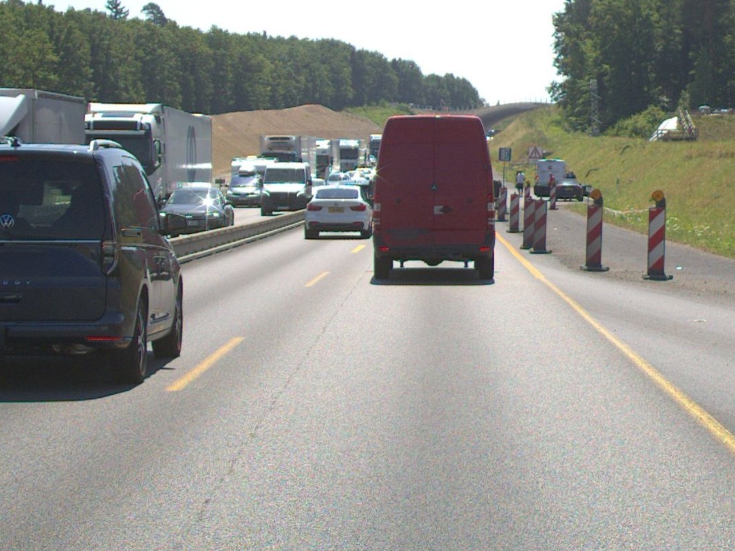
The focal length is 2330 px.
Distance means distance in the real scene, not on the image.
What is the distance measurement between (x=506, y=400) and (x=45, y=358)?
130 inches

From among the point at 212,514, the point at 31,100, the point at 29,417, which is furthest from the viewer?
the point at 31,100

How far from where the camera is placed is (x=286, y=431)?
47.0 feet

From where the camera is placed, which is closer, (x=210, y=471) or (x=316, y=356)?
(x=210, y=471)

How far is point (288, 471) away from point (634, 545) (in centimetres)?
293

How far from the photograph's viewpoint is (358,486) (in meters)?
11.8

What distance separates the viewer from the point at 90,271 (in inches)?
632

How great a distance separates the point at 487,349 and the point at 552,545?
1135 centimetres

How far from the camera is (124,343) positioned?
16.1m

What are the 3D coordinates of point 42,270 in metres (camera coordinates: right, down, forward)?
(-2.23, -0.03, 16.06)

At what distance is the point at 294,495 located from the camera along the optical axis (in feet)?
37.8

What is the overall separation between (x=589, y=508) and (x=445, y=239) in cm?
2492

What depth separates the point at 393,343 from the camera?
22124 millimetres

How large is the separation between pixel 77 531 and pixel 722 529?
9.39 ft

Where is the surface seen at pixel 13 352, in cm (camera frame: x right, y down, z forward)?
(-240, 52, 1592)

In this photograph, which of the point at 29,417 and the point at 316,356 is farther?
the point at 316,356

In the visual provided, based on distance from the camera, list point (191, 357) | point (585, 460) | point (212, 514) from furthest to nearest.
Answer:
point (191, 357), point (585, 460), point (212, 514)

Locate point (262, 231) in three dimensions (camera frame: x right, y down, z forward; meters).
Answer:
(-2.65, -1.12, 58.98)

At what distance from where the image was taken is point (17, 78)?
5044cm

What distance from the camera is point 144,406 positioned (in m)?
15.8

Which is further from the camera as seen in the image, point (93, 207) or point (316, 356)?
point (316, 356)

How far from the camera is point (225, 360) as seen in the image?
19.9 m

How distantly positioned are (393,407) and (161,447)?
9.22 ft
